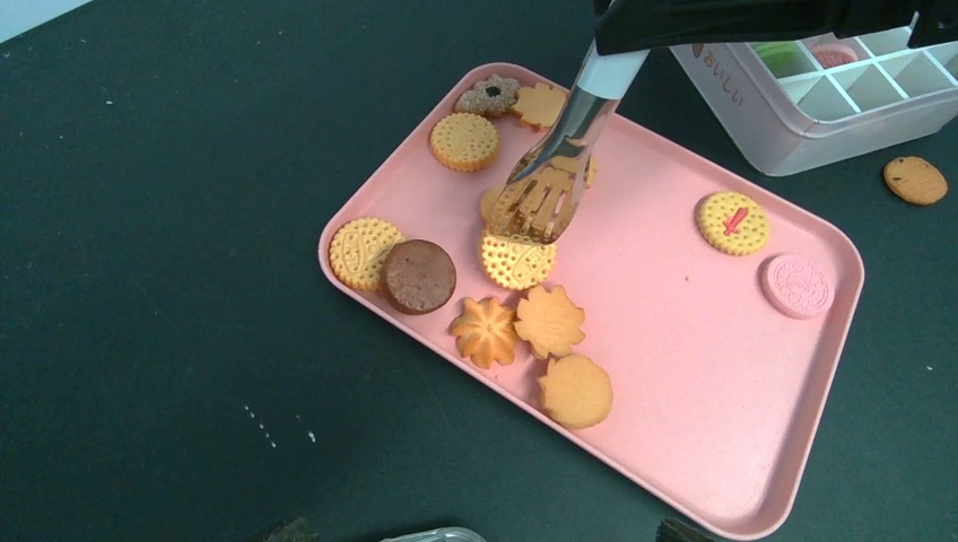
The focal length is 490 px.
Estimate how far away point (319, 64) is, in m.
0.382
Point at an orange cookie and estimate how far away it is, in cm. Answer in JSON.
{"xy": [463, 138], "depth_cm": 34.1}
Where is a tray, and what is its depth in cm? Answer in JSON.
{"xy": [720, 367], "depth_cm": 29.3}
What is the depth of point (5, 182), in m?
0.324
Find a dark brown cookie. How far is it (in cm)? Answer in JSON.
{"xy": [417, 282], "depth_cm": 28.2}
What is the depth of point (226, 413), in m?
0.270
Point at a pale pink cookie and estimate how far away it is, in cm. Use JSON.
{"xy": [797, 287], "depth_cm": 31.2}
